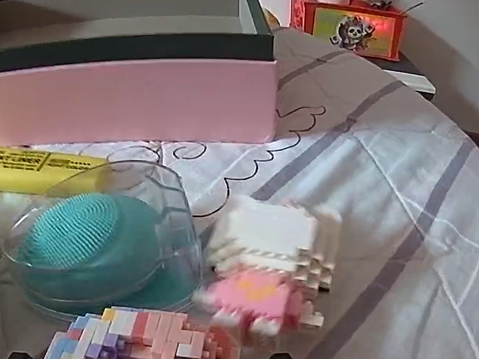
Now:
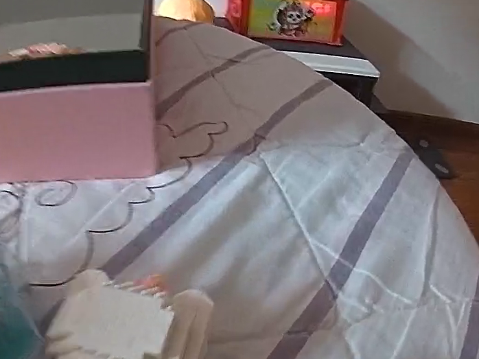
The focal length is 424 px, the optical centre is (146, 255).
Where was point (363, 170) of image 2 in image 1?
[436, 151]
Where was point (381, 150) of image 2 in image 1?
[448, 138]
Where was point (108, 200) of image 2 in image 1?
[236, 157]
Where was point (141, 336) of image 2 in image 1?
[294, 237]
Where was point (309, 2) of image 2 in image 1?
[369, 18]
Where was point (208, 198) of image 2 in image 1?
[317, 161]
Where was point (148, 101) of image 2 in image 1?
[273, 76]
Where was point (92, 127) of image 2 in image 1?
[225, 96]
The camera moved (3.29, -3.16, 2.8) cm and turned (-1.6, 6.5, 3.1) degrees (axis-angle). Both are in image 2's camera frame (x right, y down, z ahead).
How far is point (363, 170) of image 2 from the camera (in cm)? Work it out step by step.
In image 1: (436, 151)
Lens distortion: too large to triangulate
Depth ~ 17.5 cm
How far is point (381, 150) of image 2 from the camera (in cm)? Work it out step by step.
In image 1: (448, 138)
Lens distortion: too large to triangulate
Depth ~ 18.7 cm
